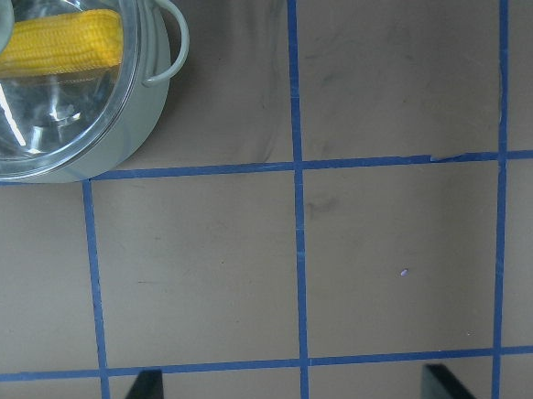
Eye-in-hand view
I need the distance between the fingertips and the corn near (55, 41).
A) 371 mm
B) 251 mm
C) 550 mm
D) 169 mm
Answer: A
